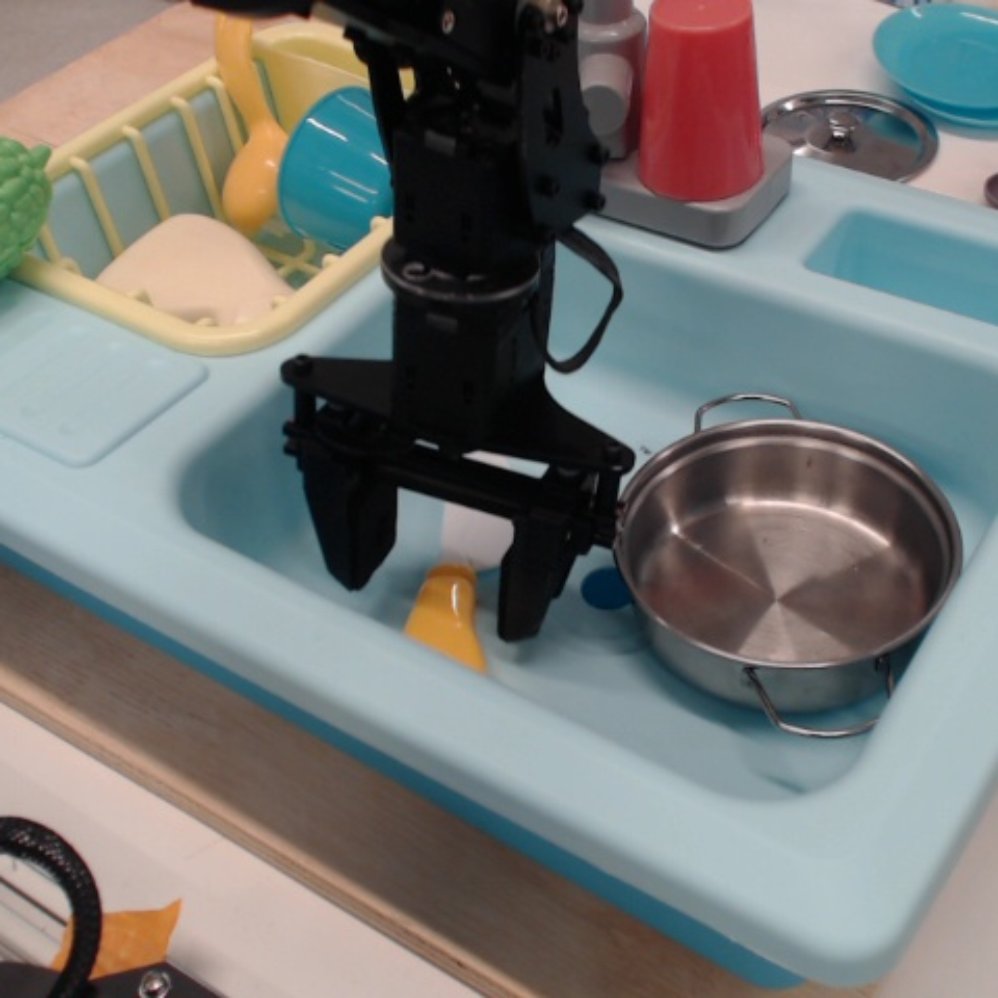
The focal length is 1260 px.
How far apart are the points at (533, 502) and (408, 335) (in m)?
0.06
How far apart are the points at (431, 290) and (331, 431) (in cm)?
7.0
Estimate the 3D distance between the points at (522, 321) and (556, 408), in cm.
2.8
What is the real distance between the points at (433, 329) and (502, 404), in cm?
3.0
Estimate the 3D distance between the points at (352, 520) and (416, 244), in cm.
9.2
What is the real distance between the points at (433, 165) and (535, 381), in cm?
8.2
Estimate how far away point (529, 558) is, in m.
0.35
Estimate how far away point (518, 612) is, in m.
0.36
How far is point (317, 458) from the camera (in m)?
0.35
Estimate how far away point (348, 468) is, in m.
0.35
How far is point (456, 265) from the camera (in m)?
0.31
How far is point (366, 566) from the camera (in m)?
0.39
